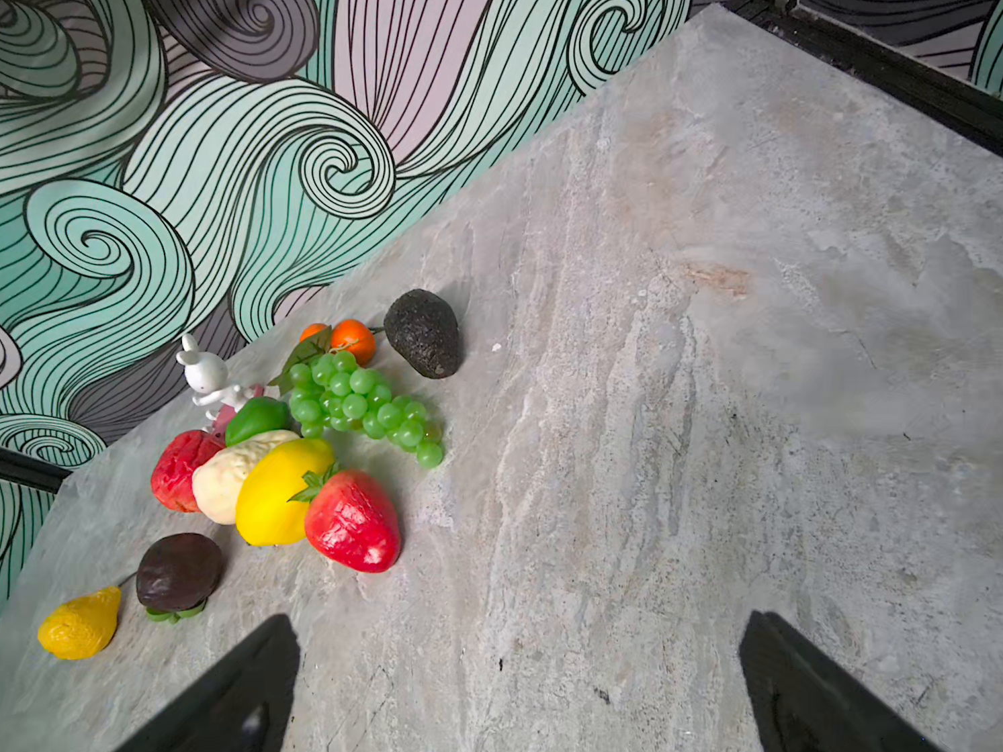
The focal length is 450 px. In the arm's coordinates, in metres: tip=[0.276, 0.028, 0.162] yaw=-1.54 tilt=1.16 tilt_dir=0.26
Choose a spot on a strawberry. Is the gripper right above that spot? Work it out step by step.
Strawberry: pixel (349, 524)
Spot straight below the gripper: (676, 691)
Error right in the picture ~ -0.190 m
Error up in the picture ~ 0.095 m
Picture right, in the arm's axes = (cos(yaw), sin(yaw)) = (cos(-1.54), sin(-1.54)) = (0.031, -1.000)
Picture up, in the arm's axes = (-sin(yaw), cos(yaw)) = (1.000, 0.031)
Move = error right * picture right + error up * picture up = -0.190 * (0.031, -1.000) + 0.095 * (1.000, 0.031) = (0.089, 0.193) m
New position = tip + move = (0.276, 0.028) + (0.089, 0.193) = (0.365, 0.221) m
Distance to move = sqrt(0.089**2 + 0.193**2) = 0.213 m
Lined up (within 0.02 m)? 0.213 >= 0.02, so no
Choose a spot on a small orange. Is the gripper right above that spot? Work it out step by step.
Small orange: pixel (354, 337)
Spot straight below the gripper: (676, 691)
Error right in the picture ~ -0.236 m
Error up in the picture ~ 0.273 m
Picture right, in the arm's axes = (cos(yaw), sin(yaw)) = (cos(-1.54), sin(-1.54)) = (0.031, -1.000)
Picture up, in the arm's axes = (-sin(yaw), cos(yaw)) = (1.000, 0.031)
Move = error right * picture right + error up * picture up = -0.236 * (0.031, -1.000) + 0.273 * (1.000, 0.031) = (0.266, 0.244) m
New position = tip + move = (0.276, 0.028) + (0.266, 0.244) = (0.542, 0.272) m
Distance to move = sqrt(0.266**2 + 0.244**2) = 0.361 m
Lined up (within 0.02 m)? 0.361 >= 0.02, so no
